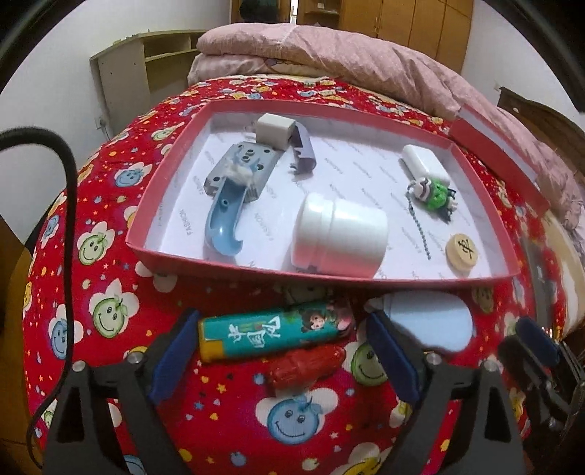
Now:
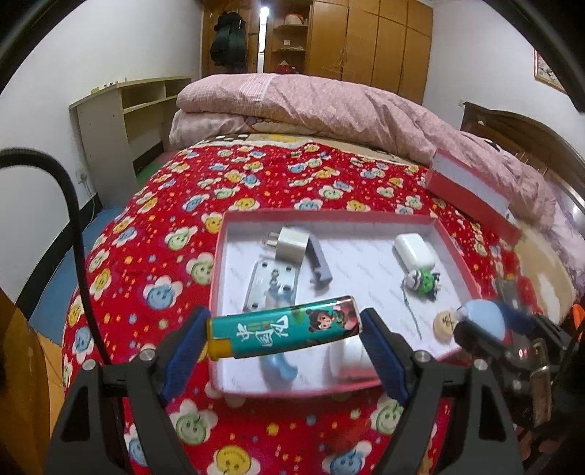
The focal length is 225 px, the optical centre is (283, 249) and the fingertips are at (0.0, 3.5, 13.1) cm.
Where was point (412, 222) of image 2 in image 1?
[425, 140]
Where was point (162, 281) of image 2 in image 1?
[136, 166]
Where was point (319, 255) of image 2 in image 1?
[304, 138]
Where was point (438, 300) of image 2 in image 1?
[453, 223]
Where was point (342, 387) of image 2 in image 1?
[300, 275]
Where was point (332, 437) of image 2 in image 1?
[281, 367]
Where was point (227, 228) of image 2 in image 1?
[212, 118]
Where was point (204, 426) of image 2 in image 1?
[123, 314]
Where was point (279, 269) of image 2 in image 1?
[256, 149]
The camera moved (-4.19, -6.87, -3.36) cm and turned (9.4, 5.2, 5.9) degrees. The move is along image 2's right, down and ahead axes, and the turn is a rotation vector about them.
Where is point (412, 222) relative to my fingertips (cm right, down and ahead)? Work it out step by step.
In image 1: (425, 140)
Lens distortion: too large to triangulate
Depth by eye ≈ 26.0 cm
Right of the camera ≈ 17.0 cm
Down from the camera ≈ -3.6 cm
Offset = (right, down, depth) − fingertips = (17.0, -3.6, 26.0) − (0.0, 3.5, 13.1) = (17.0, -7.1, 12.9) cm
Between the fingers? no
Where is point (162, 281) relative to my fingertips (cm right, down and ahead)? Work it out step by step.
In image 1: (136, 166)
Lens distortion: too large to triangulate
Depth by eye ≈ 19.9 cm
Right of the camera ≈ -12.0 cm
Down from the camera ≈ 3.2 cm
Offset = (right, down, depth) − fingertips = (-12.0, 3.2, 19.9) − (0.0, 3.5, 13.1) = (-12.0, -0.3, 6.8) cm
Between the fingers? no
